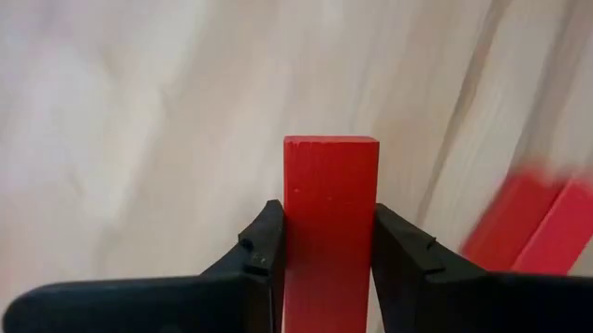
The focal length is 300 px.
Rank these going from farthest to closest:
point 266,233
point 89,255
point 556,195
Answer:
point 89,255 > point 556,195 > point 266,233

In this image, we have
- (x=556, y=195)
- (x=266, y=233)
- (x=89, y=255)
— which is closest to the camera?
(x=266, y=233)

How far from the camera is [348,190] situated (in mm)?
91

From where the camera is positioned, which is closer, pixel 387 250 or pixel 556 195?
pixel 387 250

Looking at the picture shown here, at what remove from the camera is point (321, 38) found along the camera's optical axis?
0.708ft

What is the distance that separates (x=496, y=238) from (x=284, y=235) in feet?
0.530

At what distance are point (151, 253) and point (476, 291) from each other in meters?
0.207

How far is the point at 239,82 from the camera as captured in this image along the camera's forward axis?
0.215 metres

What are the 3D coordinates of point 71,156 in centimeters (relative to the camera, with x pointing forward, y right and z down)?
(21.5, -15.9, -0.7)

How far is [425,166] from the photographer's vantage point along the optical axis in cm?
20.6

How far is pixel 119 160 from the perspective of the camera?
0.700ft

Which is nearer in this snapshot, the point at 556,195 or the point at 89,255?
the point at 556,195

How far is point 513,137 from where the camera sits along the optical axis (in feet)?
0.673

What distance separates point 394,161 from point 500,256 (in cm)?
8.7

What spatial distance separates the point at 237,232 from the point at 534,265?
18.9 centimetres

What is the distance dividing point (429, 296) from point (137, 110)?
0.219m

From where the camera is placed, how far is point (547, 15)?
21.2cm

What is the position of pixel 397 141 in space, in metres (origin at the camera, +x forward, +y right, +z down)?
(0.208, 0.070, -0.017)

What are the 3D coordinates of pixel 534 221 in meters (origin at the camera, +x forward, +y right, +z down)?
(0.185, 0.149, 0.034)

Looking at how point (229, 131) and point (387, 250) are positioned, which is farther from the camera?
point (229, 131)

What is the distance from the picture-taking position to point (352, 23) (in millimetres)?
216

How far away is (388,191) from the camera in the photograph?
0.673 feet

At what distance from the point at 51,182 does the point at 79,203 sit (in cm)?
2.6
